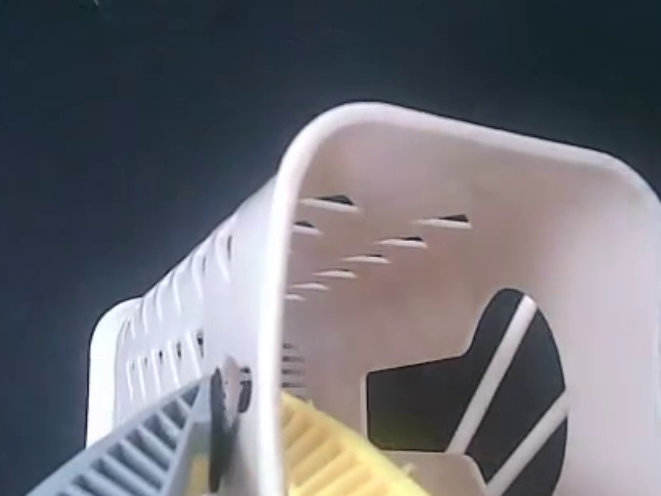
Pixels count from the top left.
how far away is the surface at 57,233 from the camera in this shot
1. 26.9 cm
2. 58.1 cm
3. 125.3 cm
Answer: 1
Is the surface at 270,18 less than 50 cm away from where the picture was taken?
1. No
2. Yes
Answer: 2
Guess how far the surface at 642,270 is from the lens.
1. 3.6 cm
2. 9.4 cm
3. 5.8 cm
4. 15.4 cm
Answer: 4
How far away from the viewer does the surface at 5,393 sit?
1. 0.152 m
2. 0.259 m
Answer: 2
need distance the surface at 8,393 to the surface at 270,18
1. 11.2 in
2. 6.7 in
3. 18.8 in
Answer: 2
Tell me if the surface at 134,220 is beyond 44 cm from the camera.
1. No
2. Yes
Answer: 1
